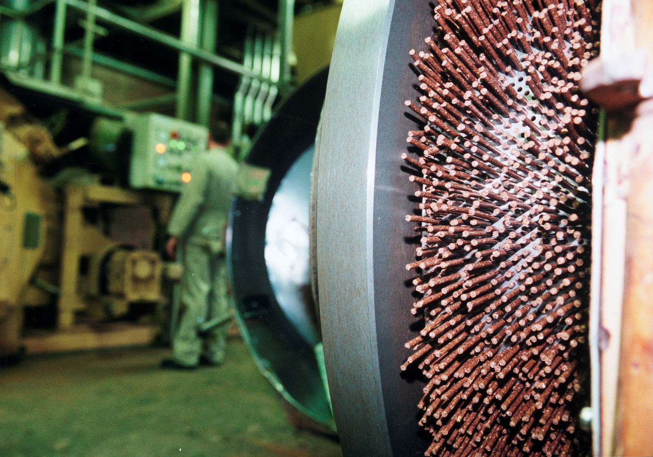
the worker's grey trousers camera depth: 14.5 feet
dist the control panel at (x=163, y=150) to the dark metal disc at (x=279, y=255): 8.1 feet
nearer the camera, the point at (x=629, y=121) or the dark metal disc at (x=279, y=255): the point at (x=629, y=121)
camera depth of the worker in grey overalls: 14.8 feet
